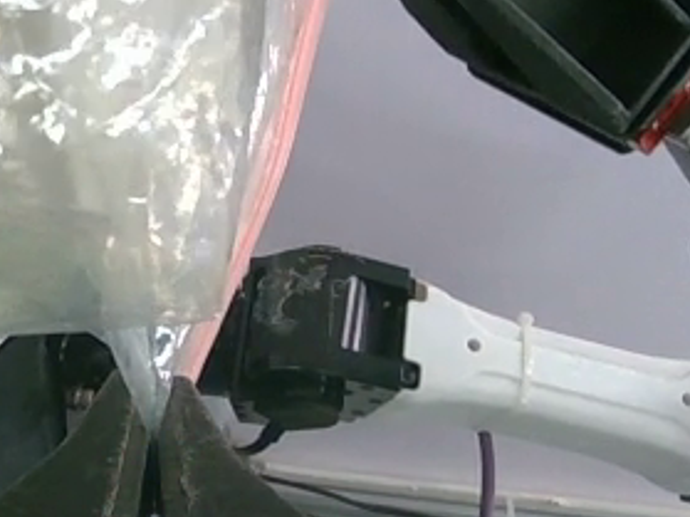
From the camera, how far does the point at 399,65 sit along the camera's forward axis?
74.4 centimetres

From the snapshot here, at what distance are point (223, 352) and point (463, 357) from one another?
0.384 feet

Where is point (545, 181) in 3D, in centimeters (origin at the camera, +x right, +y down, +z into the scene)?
(14.7, -5.7, 77.2)

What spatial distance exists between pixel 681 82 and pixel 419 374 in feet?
0.93

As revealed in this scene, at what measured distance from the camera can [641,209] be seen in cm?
77.3

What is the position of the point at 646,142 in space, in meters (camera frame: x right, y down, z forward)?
(0.061, -0.024, 0.214)

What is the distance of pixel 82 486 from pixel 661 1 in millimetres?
156

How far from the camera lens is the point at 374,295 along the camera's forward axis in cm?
48.5

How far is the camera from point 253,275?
50.2 cm

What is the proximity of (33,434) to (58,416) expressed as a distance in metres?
0.03

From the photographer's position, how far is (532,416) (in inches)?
19.75

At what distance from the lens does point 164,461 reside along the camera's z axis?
103 mm

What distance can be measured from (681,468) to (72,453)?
47.7 centimetres

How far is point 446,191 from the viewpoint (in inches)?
30.77

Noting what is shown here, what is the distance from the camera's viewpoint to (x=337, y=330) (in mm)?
468

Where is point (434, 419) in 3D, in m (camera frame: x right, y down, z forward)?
(0.043, 0.080, 0.500)

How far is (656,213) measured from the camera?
0.78 metres
